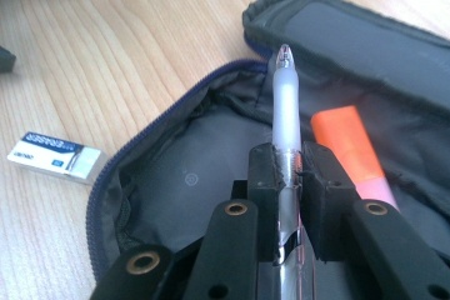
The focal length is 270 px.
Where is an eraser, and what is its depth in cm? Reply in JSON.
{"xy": [59, 158], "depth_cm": 13.8}
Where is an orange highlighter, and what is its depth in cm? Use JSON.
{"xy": [338, 126], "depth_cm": 13.4}
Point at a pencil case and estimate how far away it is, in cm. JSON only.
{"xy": [439, 98], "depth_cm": 13.7}
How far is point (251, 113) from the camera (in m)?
0.157
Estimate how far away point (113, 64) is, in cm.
18.4
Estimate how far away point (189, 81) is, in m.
0.180
